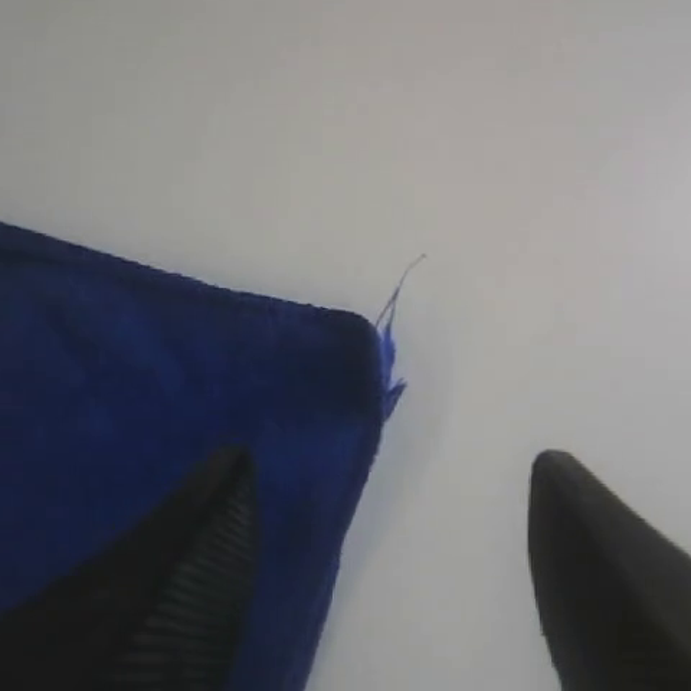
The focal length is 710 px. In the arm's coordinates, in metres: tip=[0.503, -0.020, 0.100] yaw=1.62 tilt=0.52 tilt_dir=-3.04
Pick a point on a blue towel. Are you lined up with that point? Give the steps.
Blue towel: at (92, 373)
Spot straight below the gripper: (396, 477)
Gap right in the image ≈ -0.094 m
Gap up in the image ≈ 0.031 m
Image right, in the arm's axes = (cos(yaw), sin(yaw)) = (cos(1.62), sin(1.62)) = (-0.049, 0.999)
Image up, in the arm's axes = (-sin(yaw), cos(yaw)) = (-0.999, -0.049)
Move = gap right × image right + gap up × image up = -0.094 × (-0.049, 0.999) + 0.031 × (-0.999, -0.049) = (-0.026, -0.095) m
Goal = tip + move = (0.503, -0.020) + (-0.026, -0.095) = (0.477, -0.115) m
Distance to move = √((-0.026)² + (-0.095)²) = 0.098 m
Lined up (within 0.02 m)? 0.098 ≥ 0.02, so no
